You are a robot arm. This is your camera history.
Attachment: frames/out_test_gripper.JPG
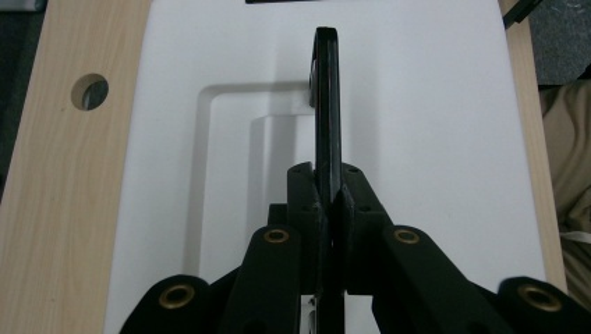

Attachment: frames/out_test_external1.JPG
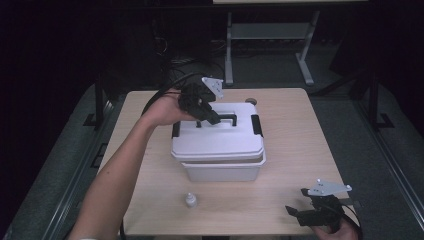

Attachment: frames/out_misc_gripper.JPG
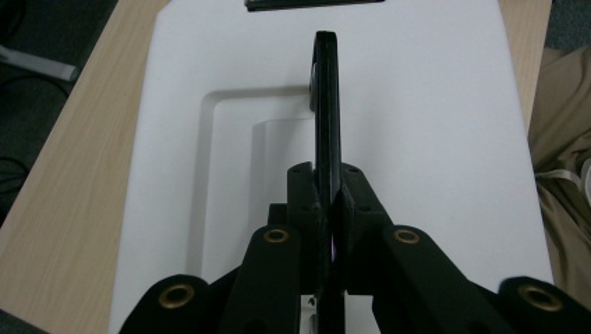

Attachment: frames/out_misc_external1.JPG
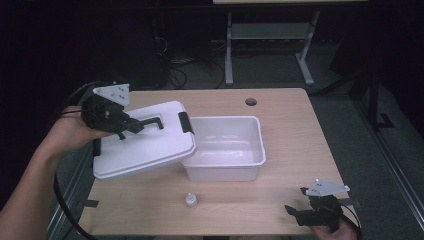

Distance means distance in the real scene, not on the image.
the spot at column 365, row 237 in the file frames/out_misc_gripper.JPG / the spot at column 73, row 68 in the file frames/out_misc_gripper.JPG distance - 61.9 inches
